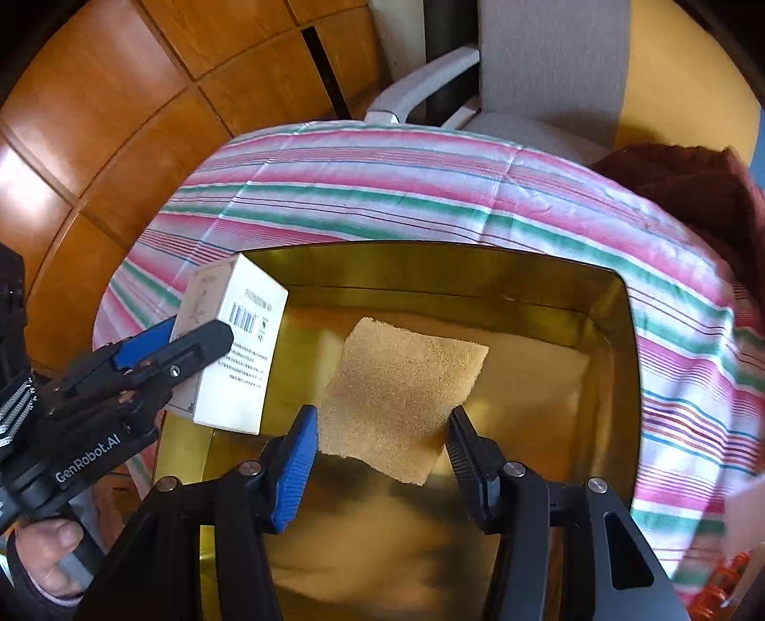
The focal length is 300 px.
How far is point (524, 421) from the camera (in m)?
0.157
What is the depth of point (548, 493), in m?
0.059
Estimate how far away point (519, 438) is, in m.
0.154
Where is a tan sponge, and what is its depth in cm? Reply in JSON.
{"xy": [397, 384], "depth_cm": 12.3}
